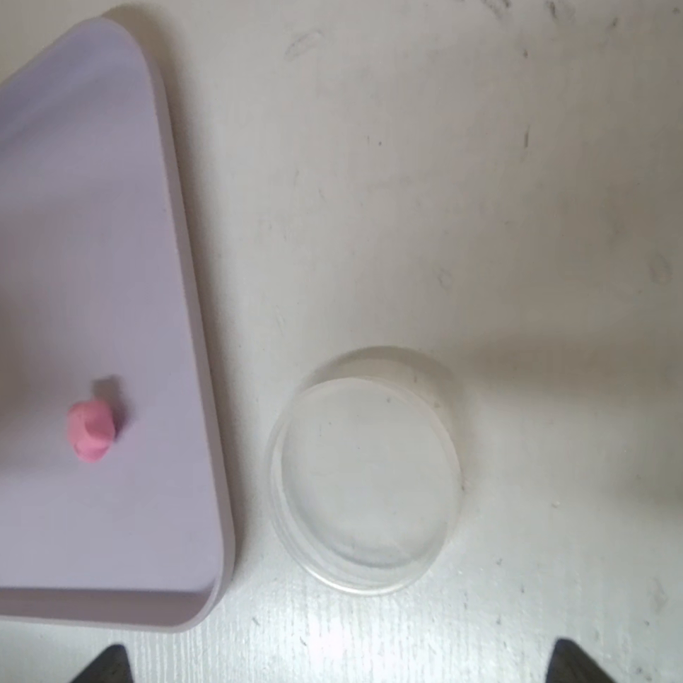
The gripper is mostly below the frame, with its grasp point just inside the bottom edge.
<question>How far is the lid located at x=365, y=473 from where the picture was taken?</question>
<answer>In camera coordinates, the lid located at x=365, y=473 has a depth of 0.160 metres.</answer>
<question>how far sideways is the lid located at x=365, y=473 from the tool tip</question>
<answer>The side-to-side move that centers the gripper on the lid located at x=365, y=473 is 0.012 metres right.</answer>
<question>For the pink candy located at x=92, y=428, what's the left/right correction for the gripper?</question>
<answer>The lateral shift required before the jaws line up with the pink candy located at x=92, y=428 is 0.097 metres left.</answer>
